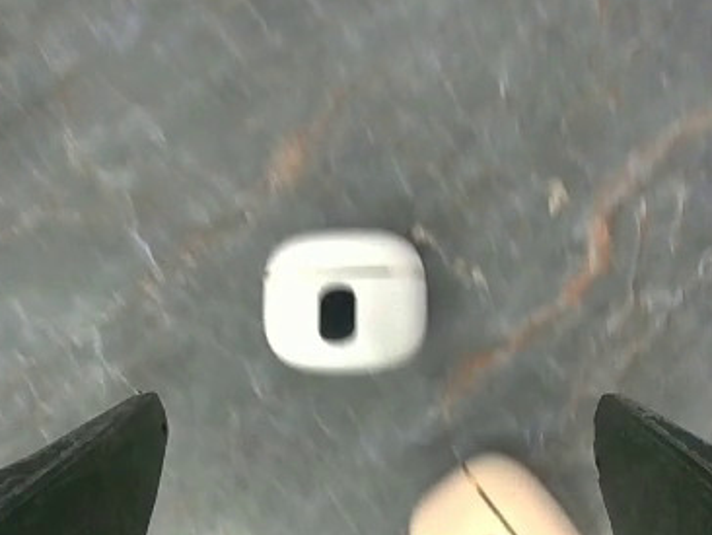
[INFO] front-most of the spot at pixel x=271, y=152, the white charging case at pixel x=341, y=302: the white charging case at pixel x=341, y=302
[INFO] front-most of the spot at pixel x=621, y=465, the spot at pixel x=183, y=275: the spot at pixel x=621, y=465
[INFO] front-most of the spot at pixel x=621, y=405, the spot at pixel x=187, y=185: the spot at pixel x=621, y=405
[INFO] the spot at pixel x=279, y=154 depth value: 282 mm
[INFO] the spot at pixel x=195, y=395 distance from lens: 269 mm
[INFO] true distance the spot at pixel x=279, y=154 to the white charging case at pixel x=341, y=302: 70 mm
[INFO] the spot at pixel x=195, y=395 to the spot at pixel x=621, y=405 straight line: 172 mm
